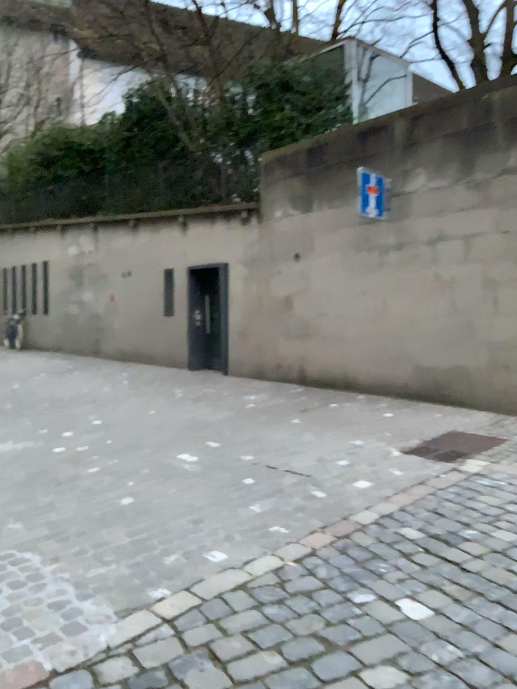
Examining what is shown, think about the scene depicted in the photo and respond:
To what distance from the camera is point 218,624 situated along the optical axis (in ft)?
7.51

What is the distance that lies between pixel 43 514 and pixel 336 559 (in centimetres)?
183

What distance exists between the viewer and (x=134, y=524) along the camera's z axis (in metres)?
3.29

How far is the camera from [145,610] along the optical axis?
7.87ft

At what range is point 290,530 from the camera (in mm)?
3178

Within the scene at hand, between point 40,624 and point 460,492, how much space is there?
102 inches

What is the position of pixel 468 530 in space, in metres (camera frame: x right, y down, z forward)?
(1.15, 1.06, 3.13)

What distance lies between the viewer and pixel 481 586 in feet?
8.30

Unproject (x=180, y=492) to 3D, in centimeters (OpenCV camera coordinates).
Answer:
(-51, 103, 380)

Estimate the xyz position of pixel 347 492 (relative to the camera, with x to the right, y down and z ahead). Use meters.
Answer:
(0.59, 1.02, 3.74)

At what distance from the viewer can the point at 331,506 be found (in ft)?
11.5

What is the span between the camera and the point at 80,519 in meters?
3.40

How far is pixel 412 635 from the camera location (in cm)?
220

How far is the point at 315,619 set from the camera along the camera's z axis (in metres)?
2.32

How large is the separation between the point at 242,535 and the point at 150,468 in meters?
1.45
